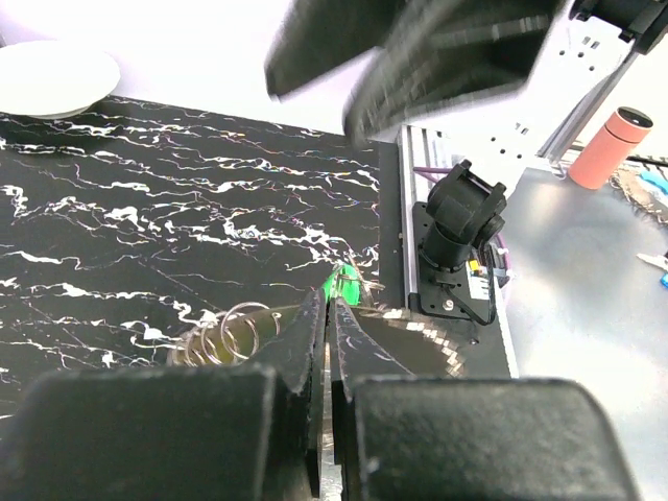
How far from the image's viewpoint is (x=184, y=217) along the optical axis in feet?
1.81

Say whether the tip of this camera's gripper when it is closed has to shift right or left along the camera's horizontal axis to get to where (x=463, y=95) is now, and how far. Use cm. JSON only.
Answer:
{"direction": "right", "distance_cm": 5.0}

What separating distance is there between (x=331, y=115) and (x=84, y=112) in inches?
16.14

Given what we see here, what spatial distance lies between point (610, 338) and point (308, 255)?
0.42m

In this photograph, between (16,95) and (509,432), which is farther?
(16,95)

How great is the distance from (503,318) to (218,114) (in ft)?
1.85

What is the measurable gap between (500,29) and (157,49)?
0.72 m

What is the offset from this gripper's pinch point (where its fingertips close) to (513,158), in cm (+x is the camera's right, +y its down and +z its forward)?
(19.5, -12.4, 29.1)

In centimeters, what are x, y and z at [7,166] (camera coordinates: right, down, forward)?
(-45.5, -12.2, 55.8)

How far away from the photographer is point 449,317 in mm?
513

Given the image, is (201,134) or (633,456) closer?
(633,456)

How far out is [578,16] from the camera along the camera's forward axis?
40.6cm

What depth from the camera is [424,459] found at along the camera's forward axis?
1.22 inches

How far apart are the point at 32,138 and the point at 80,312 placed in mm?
329

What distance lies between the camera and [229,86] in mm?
731

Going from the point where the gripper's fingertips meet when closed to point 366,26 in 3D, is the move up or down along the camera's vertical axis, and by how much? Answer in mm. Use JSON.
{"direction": "up", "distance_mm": 108}

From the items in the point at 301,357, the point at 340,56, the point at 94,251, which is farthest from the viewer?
the point at 94,251

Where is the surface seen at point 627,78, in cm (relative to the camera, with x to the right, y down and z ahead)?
(50.9, -30.6, 70.1)

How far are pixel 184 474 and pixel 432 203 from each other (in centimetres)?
47.2

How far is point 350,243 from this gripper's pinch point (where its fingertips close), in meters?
0.42

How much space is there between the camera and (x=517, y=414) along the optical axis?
0.109ft

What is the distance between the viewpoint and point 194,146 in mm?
644

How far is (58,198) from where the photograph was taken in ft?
1.77

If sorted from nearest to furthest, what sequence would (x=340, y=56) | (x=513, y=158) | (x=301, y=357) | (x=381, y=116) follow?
(x=301, y=357)
(x=381, y=116)
(x=340, y=56)
(x=513, y=158)

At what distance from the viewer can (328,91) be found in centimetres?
72.0

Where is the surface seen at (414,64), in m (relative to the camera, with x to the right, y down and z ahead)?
(0.024, -0.057, 0.122)

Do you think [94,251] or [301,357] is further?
[94,251]
